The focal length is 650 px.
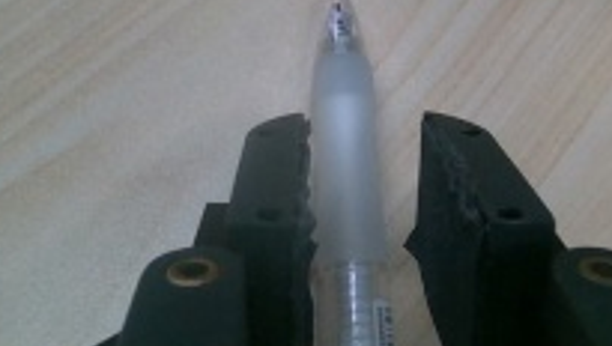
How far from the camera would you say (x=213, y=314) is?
0.210 ft

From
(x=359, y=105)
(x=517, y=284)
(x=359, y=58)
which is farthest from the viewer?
(x=359, y=58)

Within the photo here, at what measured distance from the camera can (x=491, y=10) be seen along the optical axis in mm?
139

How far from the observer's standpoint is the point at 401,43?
5.29 inches

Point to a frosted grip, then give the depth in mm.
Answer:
(338, 129), 96 mm

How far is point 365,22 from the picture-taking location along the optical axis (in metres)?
0.135

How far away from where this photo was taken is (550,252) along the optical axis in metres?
0.072

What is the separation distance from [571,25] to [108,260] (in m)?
0.107

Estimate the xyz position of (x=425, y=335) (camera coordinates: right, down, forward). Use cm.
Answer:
(2.1, 2.8, 11.5)

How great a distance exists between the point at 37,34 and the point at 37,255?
0.148 feet

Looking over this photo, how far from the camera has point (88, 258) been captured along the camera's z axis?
0.376ft

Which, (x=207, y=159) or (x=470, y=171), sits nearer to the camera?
(x=470, y=171)

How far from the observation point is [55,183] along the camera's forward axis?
0.119 meters

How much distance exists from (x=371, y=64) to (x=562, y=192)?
45mm

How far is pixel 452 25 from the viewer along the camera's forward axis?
137 mm

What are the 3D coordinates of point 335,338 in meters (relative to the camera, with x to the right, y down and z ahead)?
(0.004, 0.022, 0.088)

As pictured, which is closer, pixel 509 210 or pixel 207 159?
pixel 509 210
